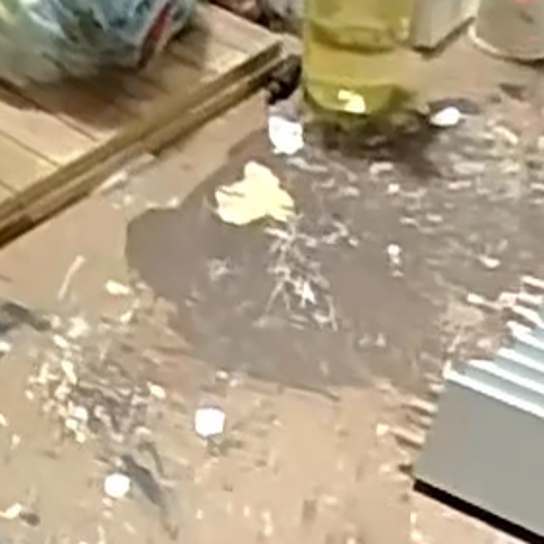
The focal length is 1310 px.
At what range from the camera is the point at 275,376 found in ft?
2.893

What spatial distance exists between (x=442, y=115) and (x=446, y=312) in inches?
11.59

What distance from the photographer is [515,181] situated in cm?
107.7

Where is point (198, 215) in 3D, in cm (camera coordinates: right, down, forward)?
(-5.7, -4.3, 102.0)

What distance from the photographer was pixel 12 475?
796mm

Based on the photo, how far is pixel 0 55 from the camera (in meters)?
1.103

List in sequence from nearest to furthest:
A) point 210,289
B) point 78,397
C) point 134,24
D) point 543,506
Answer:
point 543,506, point 78,397, point 210,289, point 134,24

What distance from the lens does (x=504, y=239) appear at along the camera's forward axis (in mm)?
1005

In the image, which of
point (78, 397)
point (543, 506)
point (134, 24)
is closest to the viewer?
point (543, 506)

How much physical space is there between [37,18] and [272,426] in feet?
1.451

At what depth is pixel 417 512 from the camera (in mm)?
775

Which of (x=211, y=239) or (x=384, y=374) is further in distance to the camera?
(x=211, y=239)

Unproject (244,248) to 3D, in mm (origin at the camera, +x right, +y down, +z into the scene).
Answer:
(-21, -17, 1007)

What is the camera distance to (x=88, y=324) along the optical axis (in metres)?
0.921

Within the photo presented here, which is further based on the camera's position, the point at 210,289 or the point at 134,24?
the point at 134,24

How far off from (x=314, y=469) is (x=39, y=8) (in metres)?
0.494

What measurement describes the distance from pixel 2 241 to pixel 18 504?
0.861 ft

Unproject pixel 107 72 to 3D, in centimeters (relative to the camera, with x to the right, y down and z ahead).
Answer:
(-13.7, -16.4, 109.6)

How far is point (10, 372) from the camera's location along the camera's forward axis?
0.872m

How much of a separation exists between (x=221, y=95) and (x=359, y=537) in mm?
516

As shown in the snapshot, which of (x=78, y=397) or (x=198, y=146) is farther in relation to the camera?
(x=198, y=146)

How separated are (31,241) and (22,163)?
0.078 meters

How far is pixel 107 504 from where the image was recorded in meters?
0.780
